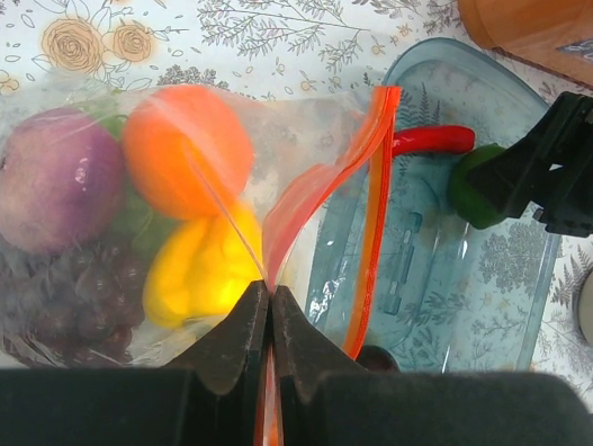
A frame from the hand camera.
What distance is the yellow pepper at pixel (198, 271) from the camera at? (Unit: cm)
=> The depth is 26.1 cm.
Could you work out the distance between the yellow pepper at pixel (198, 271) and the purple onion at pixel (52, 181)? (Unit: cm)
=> 9.5 cm or so.
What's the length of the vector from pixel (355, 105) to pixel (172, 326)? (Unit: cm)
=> About 25.9 cm, straight-line.
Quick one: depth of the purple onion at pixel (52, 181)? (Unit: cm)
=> It's 23.5 cm away.
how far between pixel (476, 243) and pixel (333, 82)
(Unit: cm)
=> I get 24.4 cm.
